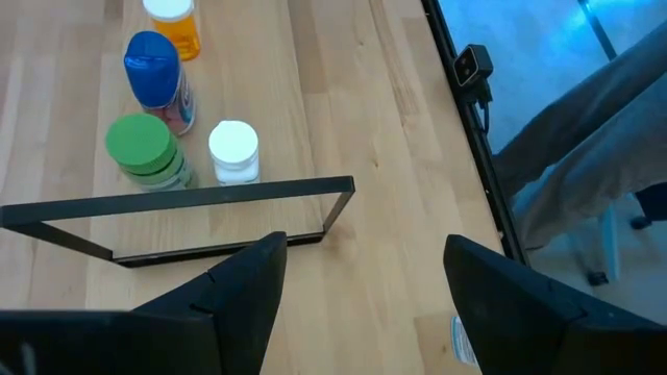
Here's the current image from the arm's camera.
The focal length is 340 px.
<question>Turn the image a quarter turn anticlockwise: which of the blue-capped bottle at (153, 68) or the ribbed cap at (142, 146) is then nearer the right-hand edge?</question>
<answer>The ribbed cap</answer>
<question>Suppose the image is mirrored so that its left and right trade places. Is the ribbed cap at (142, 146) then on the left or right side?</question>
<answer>Right</answer>
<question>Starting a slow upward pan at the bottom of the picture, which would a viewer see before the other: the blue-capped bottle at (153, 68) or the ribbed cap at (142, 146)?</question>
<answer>The ribbed cap</answer>
